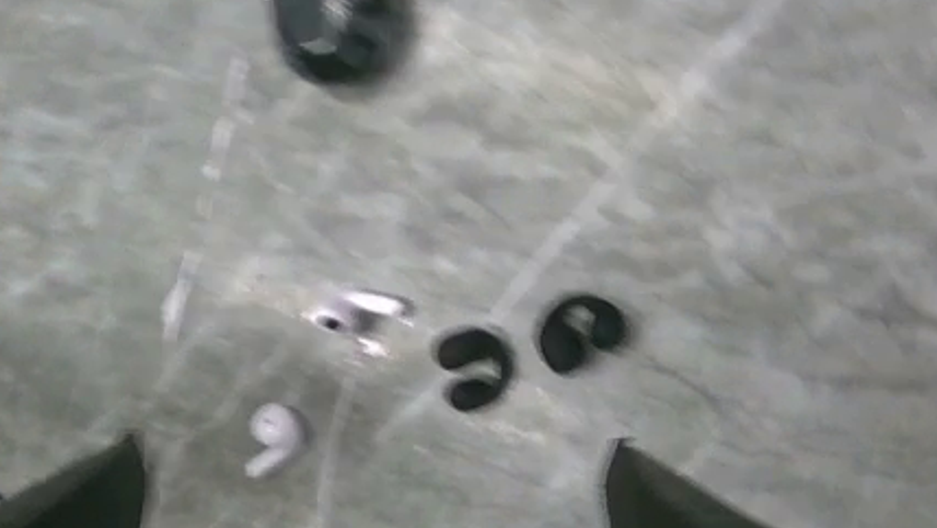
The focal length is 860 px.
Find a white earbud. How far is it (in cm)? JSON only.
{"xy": [279, 426], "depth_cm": 30.5}
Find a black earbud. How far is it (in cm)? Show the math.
Pixel: (463, 349)
Edge pixels: (466, 329), (488, 404)
Apparent span = √((488 − 466)² + (404 − 329)²) = 78 px
Actual span ≈ 2.5 cm
Depth = focal length × actual span ÷ apparent span = 860 × 2.5 ÷ 78 = 27.6 cm
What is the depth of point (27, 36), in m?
0.354
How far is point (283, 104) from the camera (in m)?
0.305
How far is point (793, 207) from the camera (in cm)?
23.8
